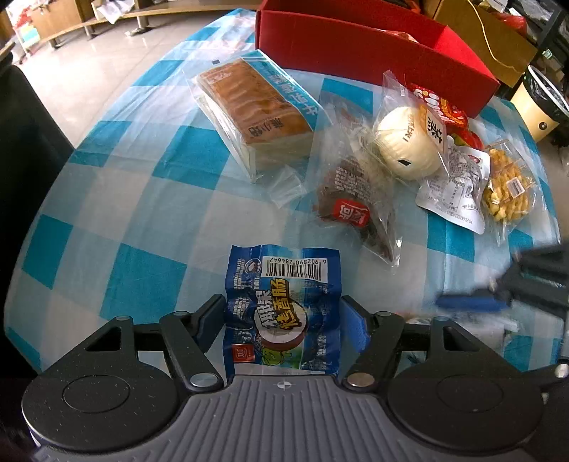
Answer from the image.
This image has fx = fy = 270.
In terms of depth, which comes first from the camera: pixel (222,347) or pixel (159,210)?
A. pixel (159,210) B. pixel (222,347)
B. pixel (222,347)

Could you estimate how much farther pixel (65,156) is from the camera than pixel (297,319)?
A. 9cm B. 6cm
B. 6cm

Can you see whether pixel (356,378) or pixel (437,204) is farther from the camera?
A. pixel (437,204) B. pixel (356,378)
A. pixel (437,204)

From where this photo was taken, how far away is pixel (360,154)?
A. 24cm B. 17cm
B. 17cm

Straight-line distance, pixel (159,210) to pixel (297,319)?
A. 12cm B. 26cm
A. 12cm

